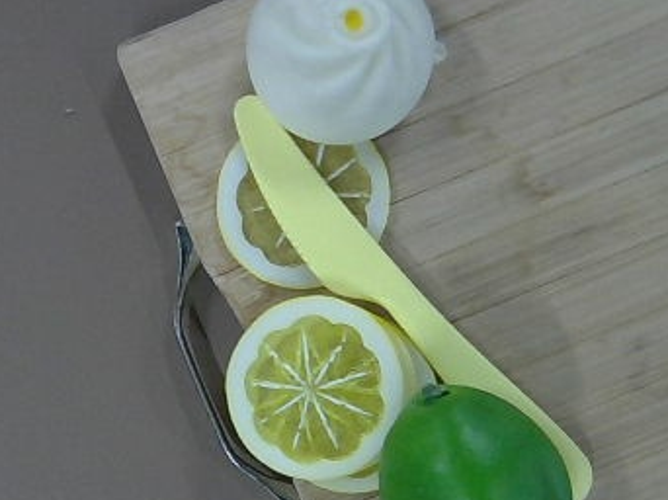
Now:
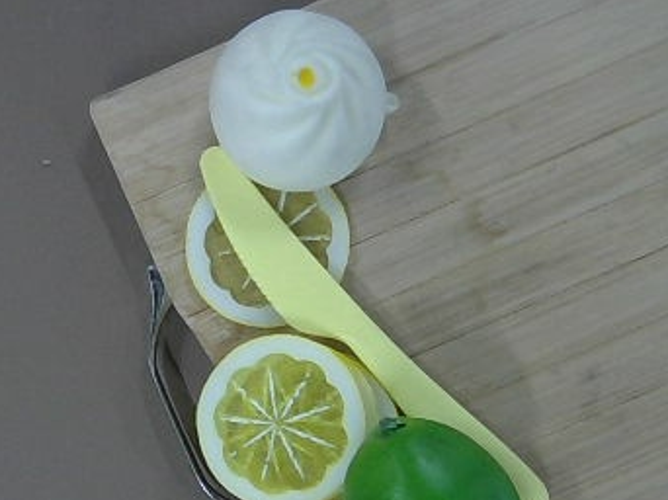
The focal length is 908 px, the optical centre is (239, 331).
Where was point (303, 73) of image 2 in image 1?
[350, 15]
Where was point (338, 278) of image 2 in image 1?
[378, 238]
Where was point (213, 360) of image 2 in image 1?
[243, 322]
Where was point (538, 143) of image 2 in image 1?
[590, 99]
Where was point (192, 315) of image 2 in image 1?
[221, 274]
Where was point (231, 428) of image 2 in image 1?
[262, 394]
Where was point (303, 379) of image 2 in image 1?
[339, 344]
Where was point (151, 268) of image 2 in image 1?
[179, 224]
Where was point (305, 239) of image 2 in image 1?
[344, 195]
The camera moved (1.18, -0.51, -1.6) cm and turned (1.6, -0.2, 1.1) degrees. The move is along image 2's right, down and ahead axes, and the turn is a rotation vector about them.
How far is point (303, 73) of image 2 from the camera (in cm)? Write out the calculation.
In image 1: (350, 15)
Lens distortion: small
Without the rotation = (350, 15) rotated by (-1.6, 0.2, -1.1) degrees = (346, 41)
Parallax in x = 346 - 303 = 43 px
Pixels from centre = 346 - 239 = 107 px
Depth = (focal length · move right - pixels from centre · move ahead) / parallax = (908 · 1.18 - 107 · (-1.6)) / 43 = (1071.44 - (-171.2)) / 43 = 1242.64 / 43 = 28.9 cm
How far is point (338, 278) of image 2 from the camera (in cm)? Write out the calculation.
In image 1: (378, 238)
Lens distortion: small
Without the rotation = (378, 238) rotated by (-1.6, 0.2, -1.1) degrees = (379, 261)
Parallax in x = 379 - 338 = 41 px
Pixels from centre = 379 - 239 = 140 px
Depth = (focal length · move right - pixels from centre · move ahead) / parallax = (908 · 1.18 - 140 · (-1.6)) / 41 = (1071.44 - (-224)) / 41 = 1295.44 / 41 = 31.6 cm
